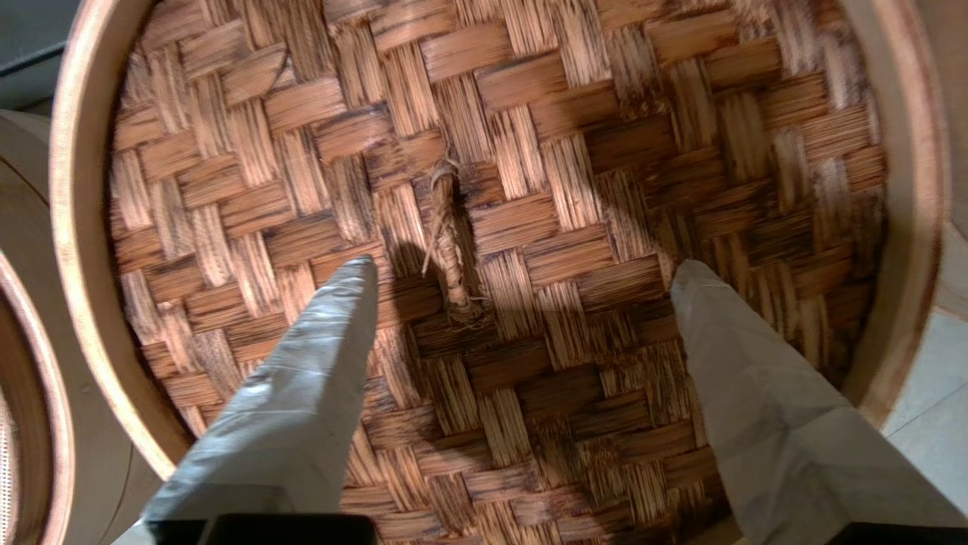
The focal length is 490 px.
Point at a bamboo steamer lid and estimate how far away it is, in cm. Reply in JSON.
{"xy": [653, 129], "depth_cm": 14.5}
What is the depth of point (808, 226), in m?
0.149
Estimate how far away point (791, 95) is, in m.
0.144
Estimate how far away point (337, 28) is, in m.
0.150
